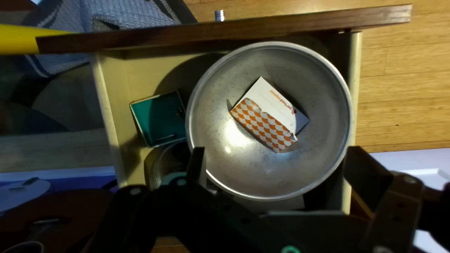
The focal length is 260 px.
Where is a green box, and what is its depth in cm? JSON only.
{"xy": [158, 119], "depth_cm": 37.0}
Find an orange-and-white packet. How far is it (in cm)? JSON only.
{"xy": [267, 115], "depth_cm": 33.4}
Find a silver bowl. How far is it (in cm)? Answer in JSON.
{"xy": [225, 155], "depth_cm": 36.1}
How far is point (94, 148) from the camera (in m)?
1.434
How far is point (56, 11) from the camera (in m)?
1.198
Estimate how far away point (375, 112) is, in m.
1.356
